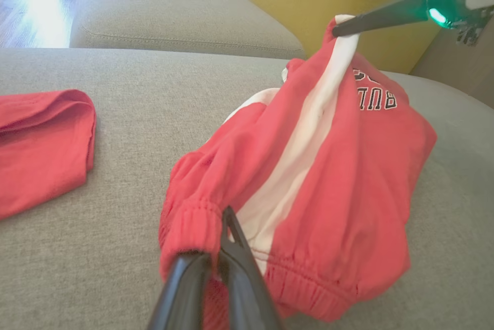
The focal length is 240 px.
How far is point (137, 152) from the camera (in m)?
0.181
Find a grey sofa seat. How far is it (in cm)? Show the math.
Pixel: (218, 26)
Edges: (74, 19), (288, 30)
Apparent size = sqrt((288 - 74)**2 + (30 - 19)**2) = 214 px
Real size ~ 52.1 cm
Distance from the camera = focal length * real size / apparent size = 240 * 52.1 / 214 = 58.4 cm
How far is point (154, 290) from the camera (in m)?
0.125
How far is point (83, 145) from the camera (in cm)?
16.2
